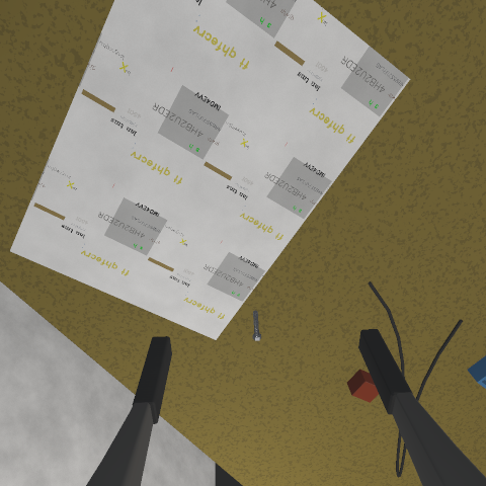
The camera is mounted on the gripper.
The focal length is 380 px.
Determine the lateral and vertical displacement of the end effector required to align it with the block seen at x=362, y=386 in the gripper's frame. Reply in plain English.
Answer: 12.6cm right and 21.8cm down, then it's aligned.
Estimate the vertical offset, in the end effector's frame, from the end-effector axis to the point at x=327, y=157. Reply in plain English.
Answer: Estimate: 3.3cm up.
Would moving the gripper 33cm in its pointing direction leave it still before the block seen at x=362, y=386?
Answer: Nope.
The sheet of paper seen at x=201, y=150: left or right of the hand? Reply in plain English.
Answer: Left, I think.
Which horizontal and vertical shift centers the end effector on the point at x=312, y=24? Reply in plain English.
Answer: You'd go 4.5cm right and 12.9cm up.
